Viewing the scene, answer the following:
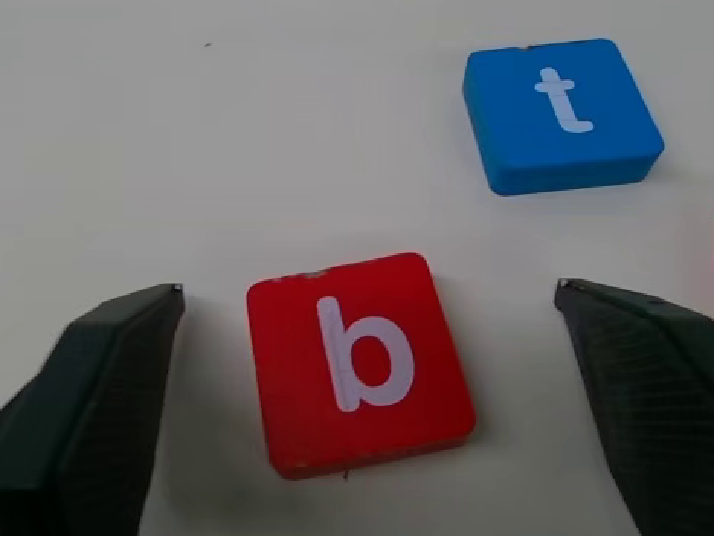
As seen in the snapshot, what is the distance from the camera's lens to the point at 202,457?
9.5cm

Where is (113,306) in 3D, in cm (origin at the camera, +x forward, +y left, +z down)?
(8.9, 3.7, 0.6)

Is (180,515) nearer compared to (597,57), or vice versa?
(180,515)

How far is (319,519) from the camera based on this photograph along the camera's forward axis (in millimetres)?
92

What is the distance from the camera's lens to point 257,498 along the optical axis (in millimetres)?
93

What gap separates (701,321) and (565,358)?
1.10 inches

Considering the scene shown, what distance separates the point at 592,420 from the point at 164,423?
0.069 meters

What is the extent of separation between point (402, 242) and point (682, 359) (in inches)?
2.10

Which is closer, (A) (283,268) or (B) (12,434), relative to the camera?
(B) (12,434)

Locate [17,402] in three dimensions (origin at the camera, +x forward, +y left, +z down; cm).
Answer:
(6.5, 3.8, 1.5)

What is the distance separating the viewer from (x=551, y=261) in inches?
4.42

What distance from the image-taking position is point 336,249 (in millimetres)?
113

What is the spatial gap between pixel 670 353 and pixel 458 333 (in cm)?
3.8

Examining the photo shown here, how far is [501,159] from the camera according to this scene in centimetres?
11.2

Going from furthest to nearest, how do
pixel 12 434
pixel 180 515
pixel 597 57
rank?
pixel 597 57 → pixel 180 515 → pixel 12 434

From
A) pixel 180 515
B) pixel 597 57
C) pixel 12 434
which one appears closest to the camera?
pixel 12 434

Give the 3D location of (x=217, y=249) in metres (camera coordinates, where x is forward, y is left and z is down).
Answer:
(0.112, 0.026, -0.003)

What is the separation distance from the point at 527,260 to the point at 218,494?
0.219 feet

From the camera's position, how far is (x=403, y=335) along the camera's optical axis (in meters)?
0.095

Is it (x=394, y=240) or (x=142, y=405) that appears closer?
(x=142, y=405)

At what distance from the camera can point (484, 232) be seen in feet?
0.377

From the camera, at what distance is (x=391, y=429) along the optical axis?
0.088m
